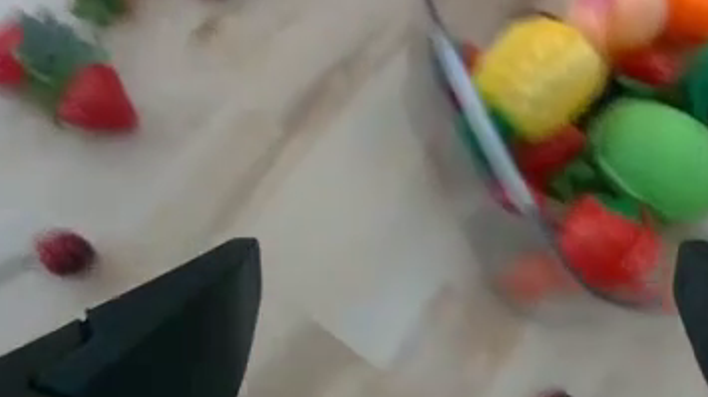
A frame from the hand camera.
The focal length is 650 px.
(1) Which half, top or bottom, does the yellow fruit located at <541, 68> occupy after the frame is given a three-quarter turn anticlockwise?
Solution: Bottom
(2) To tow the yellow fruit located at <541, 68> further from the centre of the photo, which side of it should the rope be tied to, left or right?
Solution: Right
